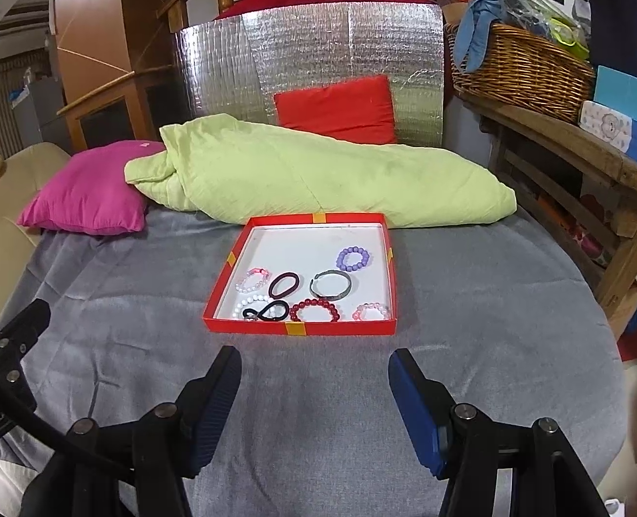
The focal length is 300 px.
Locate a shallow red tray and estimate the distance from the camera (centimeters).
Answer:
(303,329), 37.8 centimeters

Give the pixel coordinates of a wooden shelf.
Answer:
(566,149)

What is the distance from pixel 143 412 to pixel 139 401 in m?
0.02

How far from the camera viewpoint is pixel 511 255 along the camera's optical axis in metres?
0.47

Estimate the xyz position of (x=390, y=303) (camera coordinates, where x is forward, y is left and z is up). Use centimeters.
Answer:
(40.9, -10.1, -6.3)

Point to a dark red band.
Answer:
[284, 284]

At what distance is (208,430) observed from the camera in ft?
0.25

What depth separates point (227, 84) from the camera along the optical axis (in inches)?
37.83

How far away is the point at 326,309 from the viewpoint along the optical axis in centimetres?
41.4

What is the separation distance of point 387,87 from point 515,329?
90.2 centimetres

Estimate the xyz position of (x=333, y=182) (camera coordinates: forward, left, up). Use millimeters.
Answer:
(555, -29, 144)

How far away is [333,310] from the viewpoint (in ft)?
1.33

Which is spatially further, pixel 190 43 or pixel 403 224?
pixel 190 43

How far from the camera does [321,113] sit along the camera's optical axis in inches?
37.41

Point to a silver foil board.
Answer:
[307,61]

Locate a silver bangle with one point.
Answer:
[330,284]

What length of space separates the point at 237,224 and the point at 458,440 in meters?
0.63

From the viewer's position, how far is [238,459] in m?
0.26

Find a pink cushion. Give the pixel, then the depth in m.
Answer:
(88,197), 0.572 m

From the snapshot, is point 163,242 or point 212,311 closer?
point 212,311

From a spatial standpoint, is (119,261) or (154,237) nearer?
(119,261)

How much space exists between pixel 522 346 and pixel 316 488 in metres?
0.32

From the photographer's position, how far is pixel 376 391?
1.019 feet
